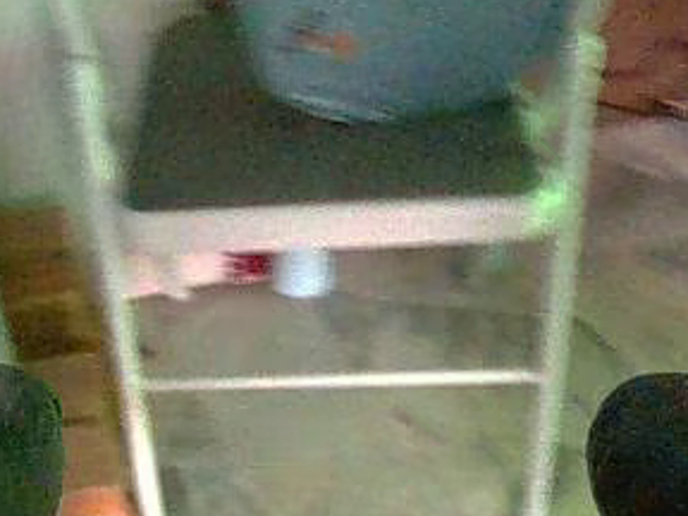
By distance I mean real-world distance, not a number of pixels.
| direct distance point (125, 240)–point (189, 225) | 62 mm |
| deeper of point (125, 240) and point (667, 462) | Point (125, 240) |
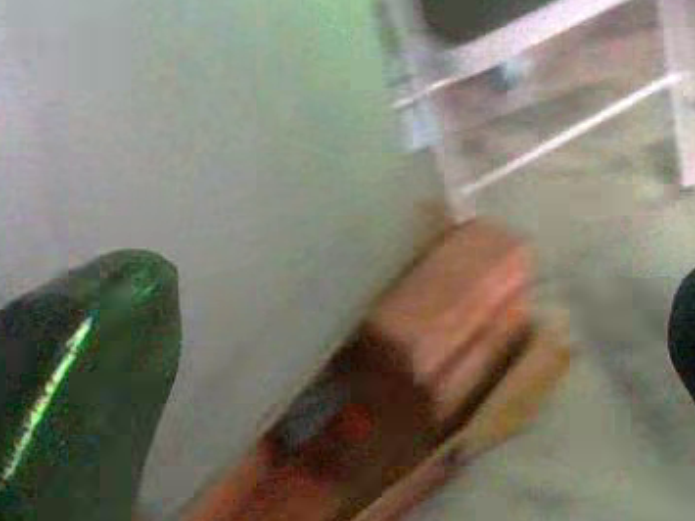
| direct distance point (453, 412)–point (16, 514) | 890 mm |
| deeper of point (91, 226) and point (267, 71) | Point (267, 71) |
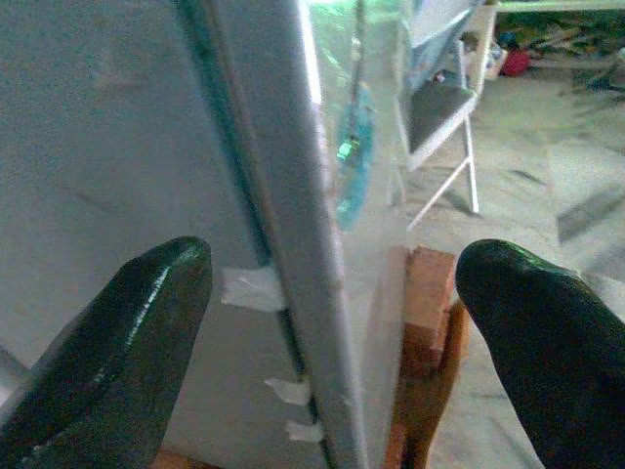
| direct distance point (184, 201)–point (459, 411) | 814 mm |
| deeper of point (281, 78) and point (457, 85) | Point (457, 85) |
